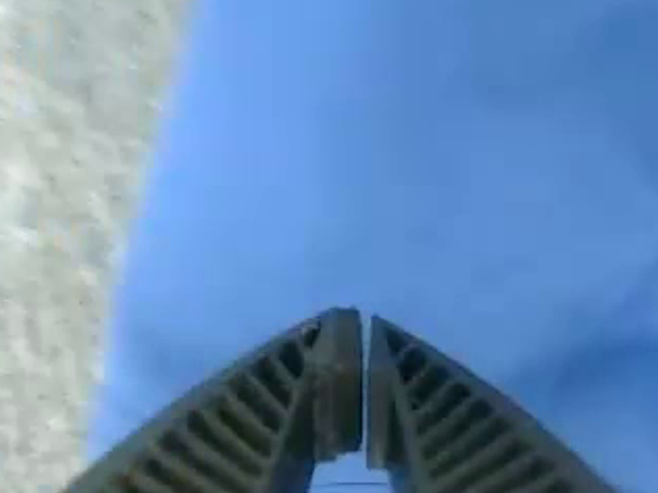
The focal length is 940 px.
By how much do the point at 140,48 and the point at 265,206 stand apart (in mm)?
48

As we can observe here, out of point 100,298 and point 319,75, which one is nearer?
point 319,75

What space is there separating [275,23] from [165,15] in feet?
0.11

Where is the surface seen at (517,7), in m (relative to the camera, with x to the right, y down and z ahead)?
(0.040, -0.051, 0.195)

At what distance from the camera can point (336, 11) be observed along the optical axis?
0.20m

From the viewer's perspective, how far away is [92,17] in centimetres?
21.6

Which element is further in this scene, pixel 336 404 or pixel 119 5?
pixel 119 5

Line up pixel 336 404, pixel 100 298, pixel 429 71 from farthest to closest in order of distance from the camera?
1. pixel 100 298
2. pixel 429 71
3. pixel 336 404

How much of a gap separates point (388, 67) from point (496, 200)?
38mm

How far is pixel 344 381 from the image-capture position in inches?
4.87

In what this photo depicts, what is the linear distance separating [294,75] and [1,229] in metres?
0.08

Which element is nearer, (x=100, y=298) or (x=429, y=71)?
(x=429, y=71)

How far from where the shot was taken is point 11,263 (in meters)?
0.23

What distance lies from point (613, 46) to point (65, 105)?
0.12 m

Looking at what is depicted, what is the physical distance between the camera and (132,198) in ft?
0.74

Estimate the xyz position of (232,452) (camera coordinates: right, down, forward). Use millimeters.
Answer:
(-10, 23, 107)

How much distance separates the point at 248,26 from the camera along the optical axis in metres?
0.20

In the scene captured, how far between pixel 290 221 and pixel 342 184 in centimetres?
1.4

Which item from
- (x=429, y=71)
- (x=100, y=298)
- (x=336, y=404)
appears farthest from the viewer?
(x=100, y=298)

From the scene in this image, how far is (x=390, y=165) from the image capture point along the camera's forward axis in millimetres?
204

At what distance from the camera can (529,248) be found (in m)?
0.21

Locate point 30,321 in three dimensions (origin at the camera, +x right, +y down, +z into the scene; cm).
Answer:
(-7.1, 1.8, 23.6)

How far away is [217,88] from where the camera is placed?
0.662 feet
